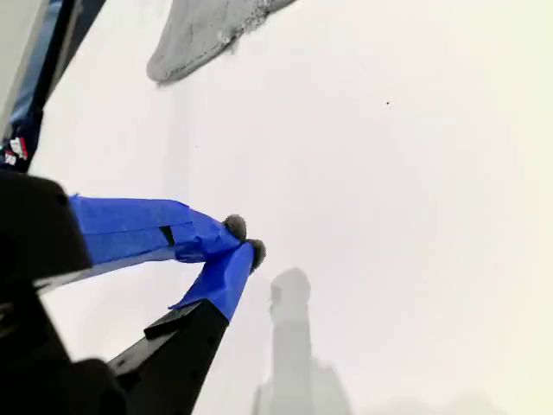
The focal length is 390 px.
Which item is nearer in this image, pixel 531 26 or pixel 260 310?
pixel 531 26

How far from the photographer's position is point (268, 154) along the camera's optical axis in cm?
18.9

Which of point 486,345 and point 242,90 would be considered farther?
point 242,90

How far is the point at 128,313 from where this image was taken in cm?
24.8

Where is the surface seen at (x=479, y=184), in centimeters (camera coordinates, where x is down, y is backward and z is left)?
(-0.6, -11.1, -5.7)

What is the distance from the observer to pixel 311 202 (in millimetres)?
158

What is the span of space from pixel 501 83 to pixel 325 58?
0.275 feet

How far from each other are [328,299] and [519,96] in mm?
86

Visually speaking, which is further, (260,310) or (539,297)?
(260,310)

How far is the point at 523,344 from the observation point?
0.093 metres

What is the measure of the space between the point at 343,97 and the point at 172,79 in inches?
7.58

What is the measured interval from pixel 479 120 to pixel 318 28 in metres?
0.102

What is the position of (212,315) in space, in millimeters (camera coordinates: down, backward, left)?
(29, -105, 18)

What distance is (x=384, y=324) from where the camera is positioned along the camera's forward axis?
12.0cm

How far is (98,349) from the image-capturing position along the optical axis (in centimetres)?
27.0

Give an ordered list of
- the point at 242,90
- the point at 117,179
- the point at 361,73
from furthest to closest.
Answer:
the point at 117,179 → the point at 242,90 → the point at 361,73

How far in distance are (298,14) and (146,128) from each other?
0.559ft

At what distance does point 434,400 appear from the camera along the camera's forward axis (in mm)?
104

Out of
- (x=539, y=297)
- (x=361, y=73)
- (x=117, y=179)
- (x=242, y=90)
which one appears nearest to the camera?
(x=539, y=297)

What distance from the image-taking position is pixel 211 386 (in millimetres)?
171

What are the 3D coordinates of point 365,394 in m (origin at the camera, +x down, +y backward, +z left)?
(0.057, -0.118, -0.026)

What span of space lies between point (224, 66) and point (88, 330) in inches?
8.38

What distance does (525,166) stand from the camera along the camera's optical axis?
10.3 centimetres
